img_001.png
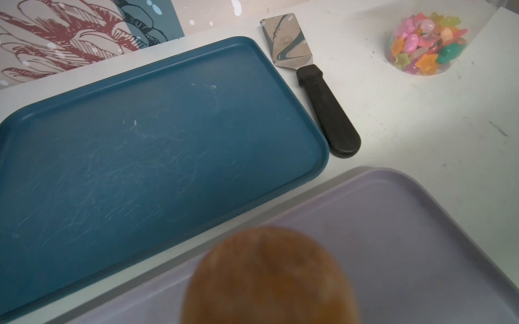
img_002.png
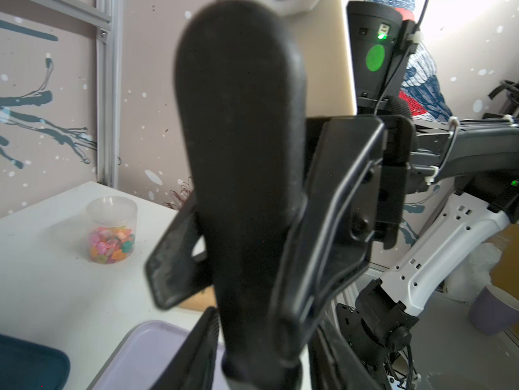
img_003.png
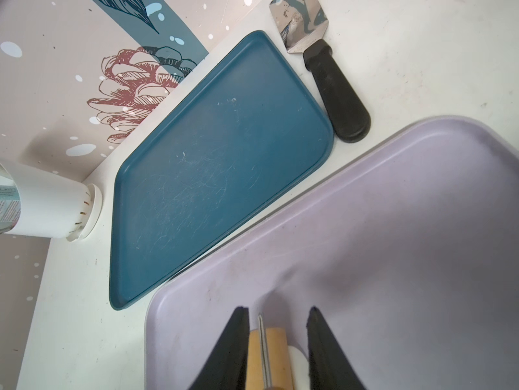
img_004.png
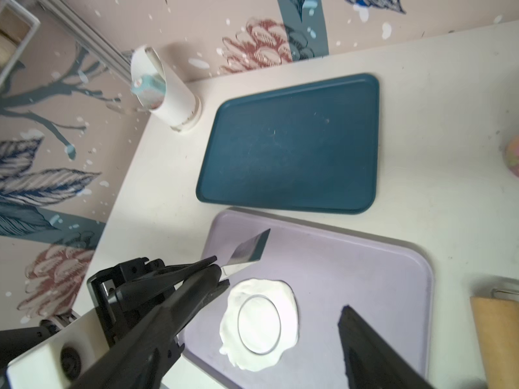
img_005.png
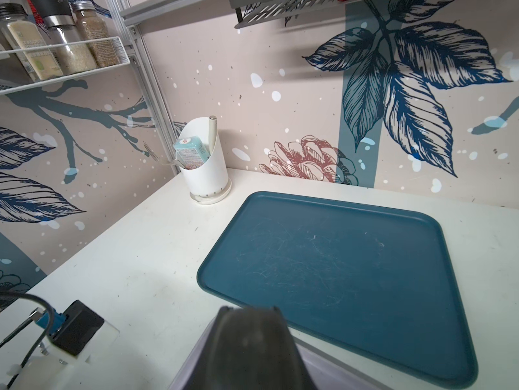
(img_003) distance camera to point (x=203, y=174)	31.7 cm
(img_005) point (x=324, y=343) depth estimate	28.9 cm
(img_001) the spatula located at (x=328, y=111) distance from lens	20.9 cm
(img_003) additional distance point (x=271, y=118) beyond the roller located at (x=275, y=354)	10.4 cm
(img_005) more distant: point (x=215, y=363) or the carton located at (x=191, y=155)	The carton located at (x=191, y=155)
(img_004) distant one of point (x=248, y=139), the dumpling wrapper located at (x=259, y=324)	Point (x=248, y=139)
